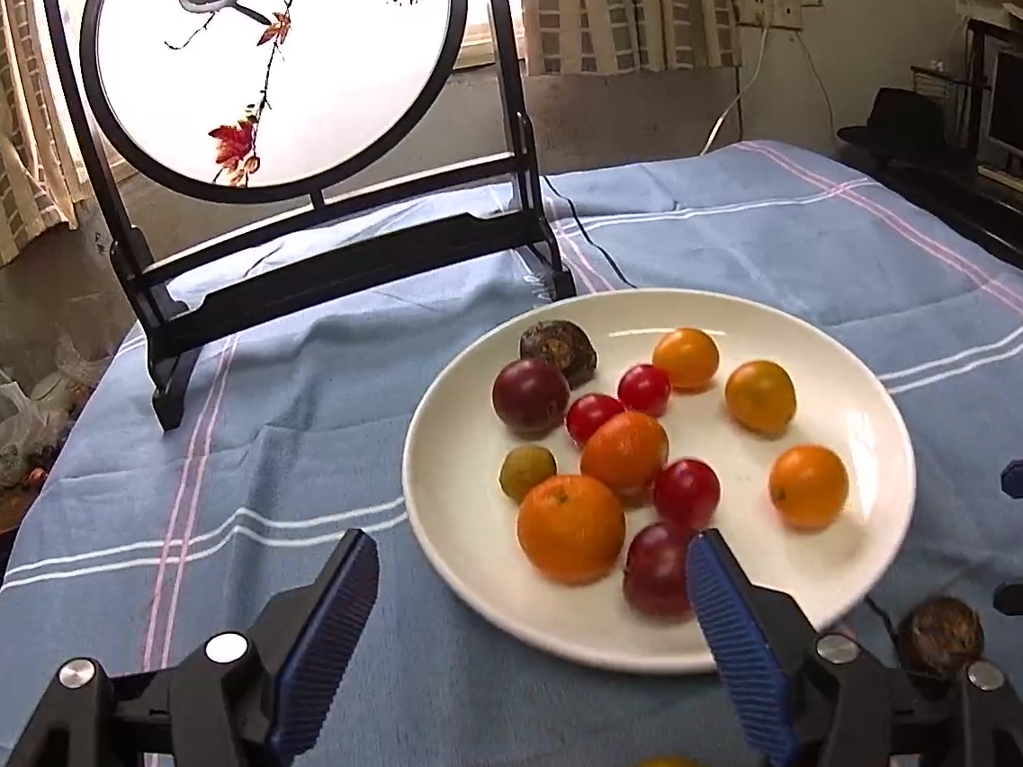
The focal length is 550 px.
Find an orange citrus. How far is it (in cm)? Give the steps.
Position in the image: (571, 516)
Endpoints: (570, 475), (570, 584)
Size in pixels = 584 − 475 = 109 px
Physical size ≈ 4.6 cm
Depth = focal length × physical size ÷ size in pixels = 550 × 4.6 ÷ 109 = 23.2 cm
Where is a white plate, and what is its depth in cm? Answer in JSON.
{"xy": [461, 516], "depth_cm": 25.7}
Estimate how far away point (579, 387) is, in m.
0.34
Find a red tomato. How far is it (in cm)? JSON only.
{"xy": [686, 488], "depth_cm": 23.1}
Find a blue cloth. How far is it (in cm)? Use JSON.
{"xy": [451, 719], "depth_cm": 19.1}
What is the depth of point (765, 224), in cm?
50.7
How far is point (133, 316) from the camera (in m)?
1.01
